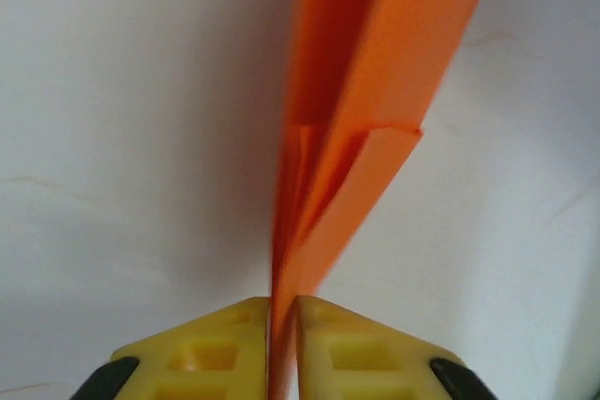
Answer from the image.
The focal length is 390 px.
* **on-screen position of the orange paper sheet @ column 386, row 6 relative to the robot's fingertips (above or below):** above
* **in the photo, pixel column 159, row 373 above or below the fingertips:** below
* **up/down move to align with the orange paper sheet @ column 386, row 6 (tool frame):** up: 6.5 cm
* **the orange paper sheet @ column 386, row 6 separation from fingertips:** 9.5 cm
